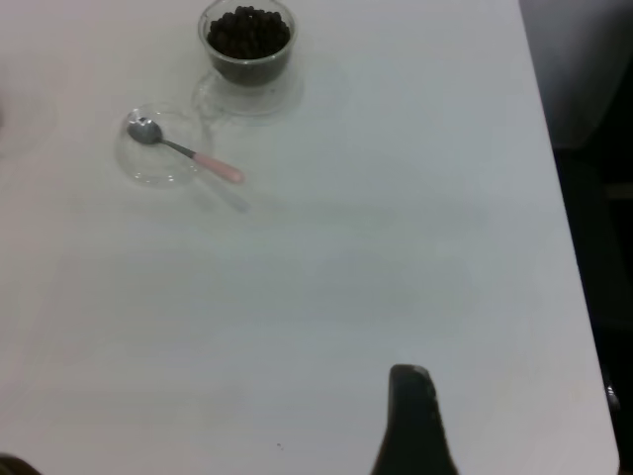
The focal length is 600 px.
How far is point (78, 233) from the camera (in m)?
0.50
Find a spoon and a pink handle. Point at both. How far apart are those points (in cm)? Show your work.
Spoon: at (143, 129), depth: about 55.3 cm
Pink handle: at (227, 172), depth: about 53.8 cm
Difference in the image plane: about 8.9 cm
Depth difference = 55.3 - 53.8 = 1.5 cm
Straight-line distance = sqrt(difference in the image plane^2 + depth difference^2) = sqrt(8.9^2 + 1.5^2) = 9.0 cm
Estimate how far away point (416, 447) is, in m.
0.09
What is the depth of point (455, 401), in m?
0.45
